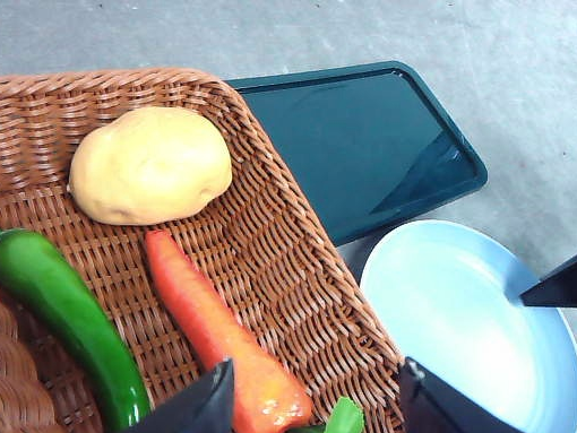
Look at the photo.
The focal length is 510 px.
Laterally, the carrot @ (186,283) lies away from the gripper tips by 0.075 m left.
To bring the tool in line with the brown wicker basket @ (266,251), nudge it left.
In the gripper's forward direction, the gap from the tips to the brown wicker basket @ (266,251) measures 0.207 m.
